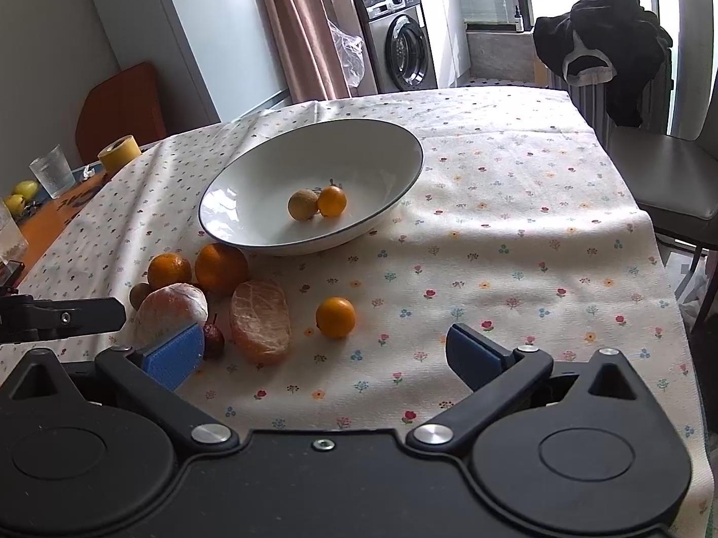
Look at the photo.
If the robot clears objects from right to left in the image, which does it pick first, the yellow tape roll or the small orange fruit at (336, 317)?
the small orange fruit
If the yellow tape roll and the small orange fruit at (336, 317) swapped places, would the yellow tape roll end up farther right in the picture?
yes
If the small orange fruit at (336, 317) and the yellow tape roll were lined up directly in front of the lens without changing how far each is from it, which would be at least partly hidden, the small orange fruit at (336, 317) or the yellow tape roll?
the yellow tape roll
